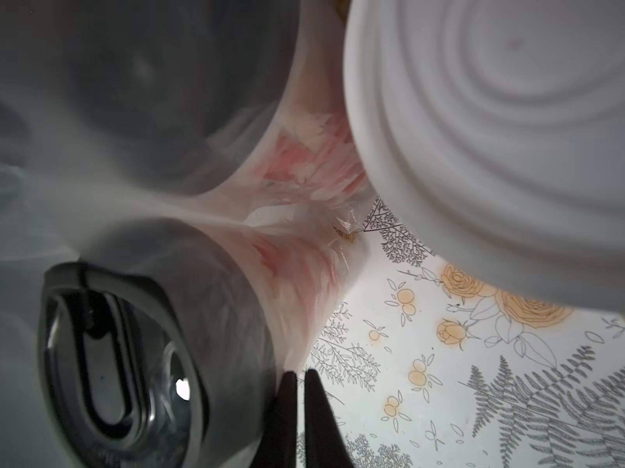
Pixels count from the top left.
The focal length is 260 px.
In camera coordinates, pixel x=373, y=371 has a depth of 23.1 cm.
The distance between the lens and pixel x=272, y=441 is 6.3 cm.
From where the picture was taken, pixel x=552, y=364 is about 18.2 cm away.
